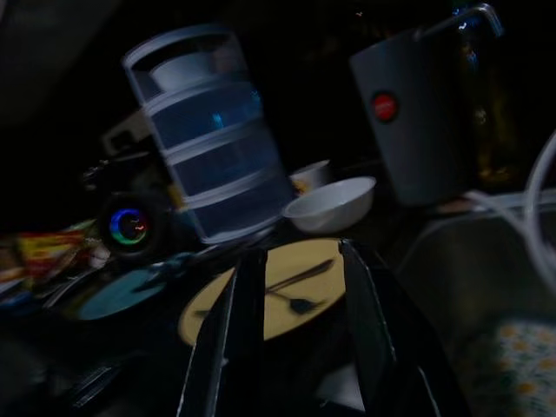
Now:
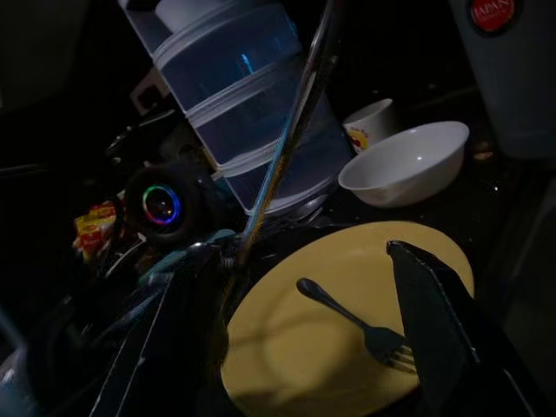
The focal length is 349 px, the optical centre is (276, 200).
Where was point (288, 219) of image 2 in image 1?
[240, 245]
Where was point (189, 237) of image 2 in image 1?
[150, 258]
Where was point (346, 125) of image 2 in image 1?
[292, 176]
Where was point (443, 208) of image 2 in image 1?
[355, 233]
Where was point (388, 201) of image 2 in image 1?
[318, 227]
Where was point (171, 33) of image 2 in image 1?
[165, 91]
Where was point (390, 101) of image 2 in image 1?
[327, 161]
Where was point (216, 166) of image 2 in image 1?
[183, 200]
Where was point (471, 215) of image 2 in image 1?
[371, 237]
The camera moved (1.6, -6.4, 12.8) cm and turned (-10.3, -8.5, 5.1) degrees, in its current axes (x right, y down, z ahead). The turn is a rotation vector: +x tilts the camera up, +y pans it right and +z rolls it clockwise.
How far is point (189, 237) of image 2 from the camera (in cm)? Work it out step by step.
Match in image 1: (150, 258)
Lens distortion: small
Corrected for the turn = (150, 258) rotated by (10.3, 8.5, -5.1) degrees = (210, 202)
Parallax in y = 202 - 237 = -35 px
Pixels from centre = 202 - 200 = 2 px
Depth = (focal length * move down - pixels from centre * move ahead) / parallax = (349 * (-6.4) - 2 * 12.8) / (-35) = (-2233.6 - 25.6) / (-35) = -2259.2 / (-35) = 64.5 cm
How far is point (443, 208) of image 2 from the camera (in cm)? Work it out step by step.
Match in image 1: (355, 233)
Lens distortion: small
Corrected for the turn = (355, 233) rotated by (10.3, 8.5, -5.1) degrees = (412, 160)
Parallax in y = 160 - 208 = -48 px
Pixels from centre = 160 - 200 = -40 px
Depth = (focal length * move down - pixels from centre * move ahead) / parallax = (349 * (-6.4) - (-40) * 12.8) / (-48) = (-2233.6 - (-512)) / (-48) = -1721.6 / (-48) = 35.9 cm
